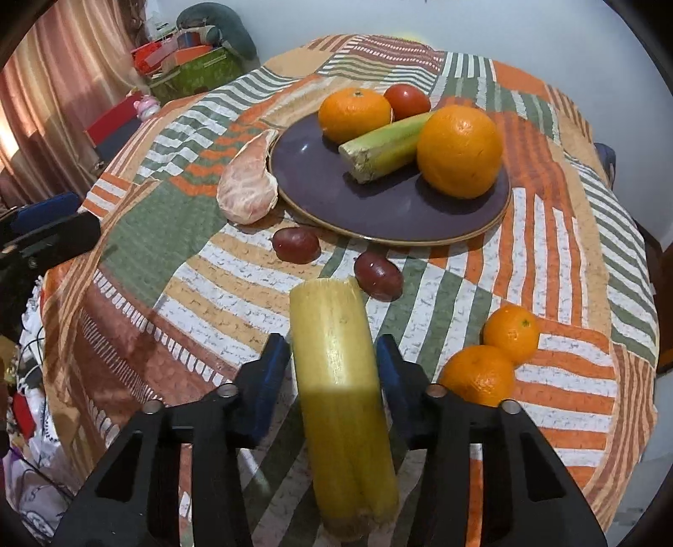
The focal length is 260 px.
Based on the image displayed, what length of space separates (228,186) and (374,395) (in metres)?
0.160

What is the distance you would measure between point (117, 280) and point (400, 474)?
0.222 meters

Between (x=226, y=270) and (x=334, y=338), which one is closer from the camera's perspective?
(x=334, y=338)

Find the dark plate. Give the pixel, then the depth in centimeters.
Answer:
(378, 210), 16.8 centimeters

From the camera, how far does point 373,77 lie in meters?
0.315

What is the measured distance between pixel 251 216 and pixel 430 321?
0.124 metres

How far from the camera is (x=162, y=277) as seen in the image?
15.1 centimetres

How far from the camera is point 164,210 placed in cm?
19.2

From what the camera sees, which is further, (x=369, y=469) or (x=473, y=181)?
(x=473, y=181)

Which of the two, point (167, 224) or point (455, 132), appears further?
point (167, 224)

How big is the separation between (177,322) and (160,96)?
1.701 meters

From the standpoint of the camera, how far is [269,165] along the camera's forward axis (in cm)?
17.7

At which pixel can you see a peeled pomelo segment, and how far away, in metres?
(250, 185), 0.163 metres

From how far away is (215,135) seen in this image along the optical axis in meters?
0.244

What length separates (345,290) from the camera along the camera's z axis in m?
0.107

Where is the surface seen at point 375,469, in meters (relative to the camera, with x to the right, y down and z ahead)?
(0.017, 0.069, 0.075)

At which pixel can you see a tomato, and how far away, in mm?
(406, 100), 183 mm

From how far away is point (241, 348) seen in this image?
12.4 centimetres

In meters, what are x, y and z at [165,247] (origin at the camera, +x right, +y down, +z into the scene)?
(-0.124, -0.024, 0.168)

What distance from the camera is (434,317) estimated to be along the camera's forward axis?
0.431 feet
